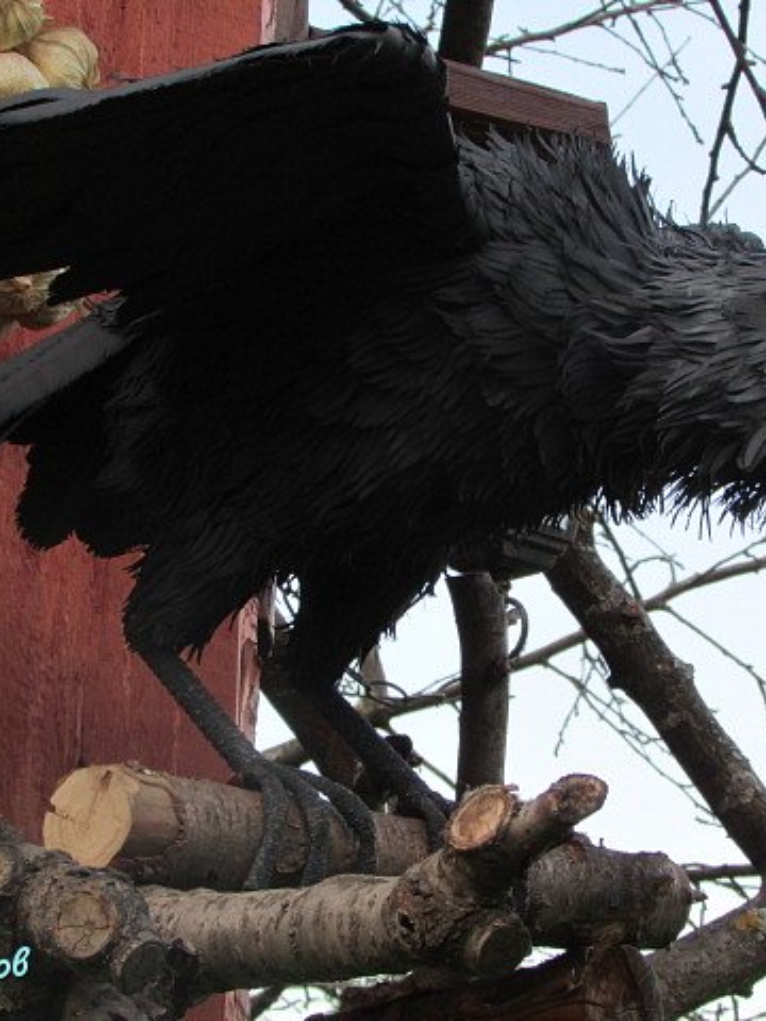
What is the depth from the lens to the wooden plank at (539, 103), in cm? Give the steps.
Edges: (446, 93), (611, 139)
Physical span parallel to the image plane ≈ 20.5 cm
Span in the image = √((611 − 446)² + (139 − 93)²) = 171 px
Focal length ≈ 2250 px
Depth = focal length × physical span ÷ span in the image = 2250 × 20.5 ÷ 171 = 269.7 cm
